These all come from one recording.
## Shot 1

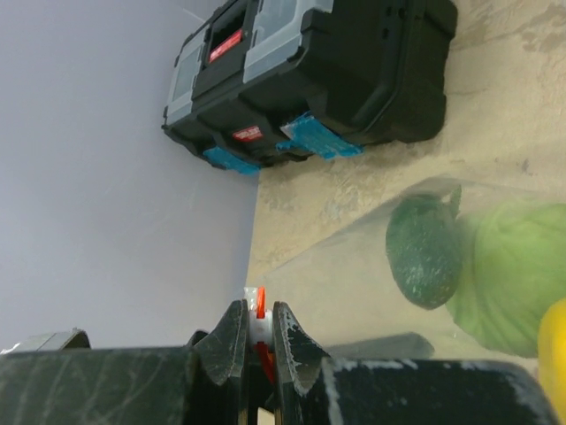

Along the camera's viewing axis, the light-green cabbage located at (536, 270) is 343 mm out.
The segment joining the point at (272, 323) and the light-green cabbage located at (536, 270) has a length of 314 mm.
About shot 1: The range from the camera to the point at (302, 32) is 346 mm.
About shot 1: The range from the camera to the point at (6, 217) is 527 mm.
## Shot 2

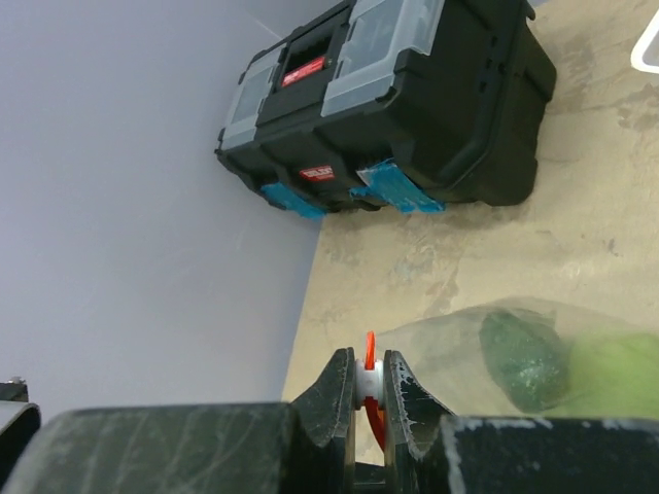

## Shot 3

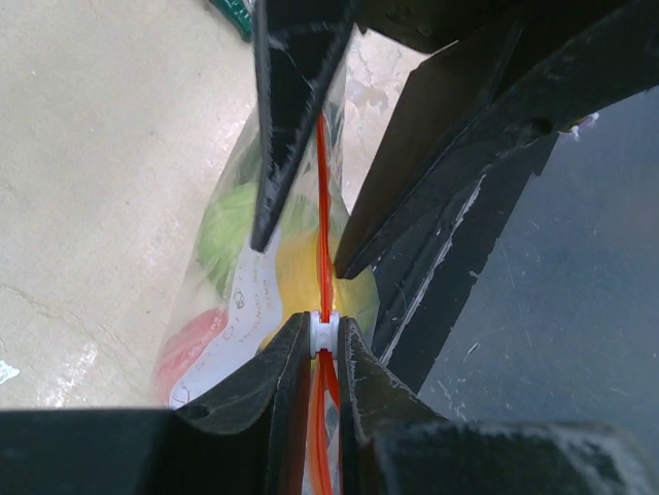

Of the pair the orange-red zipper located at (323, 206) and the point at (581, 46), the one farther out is the orange-red zipper located at (323, 206).
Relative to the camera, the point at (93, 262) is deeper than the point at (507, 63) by 260 mm.
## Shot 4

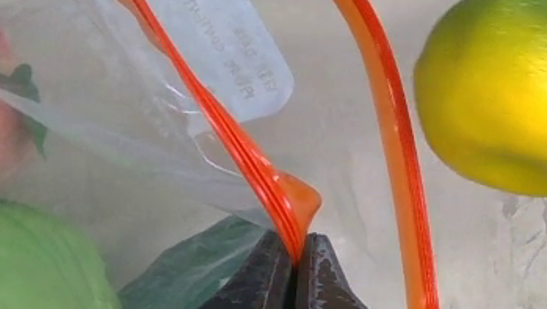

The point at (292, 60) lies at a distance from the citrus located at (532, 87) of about 219 mm.
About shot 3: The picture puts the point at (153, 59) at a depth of 380 mm.
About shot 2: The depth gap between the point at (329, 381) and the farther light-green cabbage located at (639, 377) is 219 mm.
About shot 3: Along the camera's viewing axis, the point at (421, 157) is 112 mm out.
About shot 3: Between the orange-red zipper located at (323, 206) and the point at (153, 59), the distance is 307 mm.
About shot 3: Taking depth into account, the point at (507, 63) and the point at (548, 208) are 456 mm apart.
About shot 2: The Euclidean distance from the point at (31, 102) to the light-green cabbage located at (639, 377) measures 704 mm.
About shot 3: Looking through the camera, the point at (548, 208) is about 493 mm away.
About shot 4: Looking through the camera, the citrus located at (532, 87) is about 183 mm away.
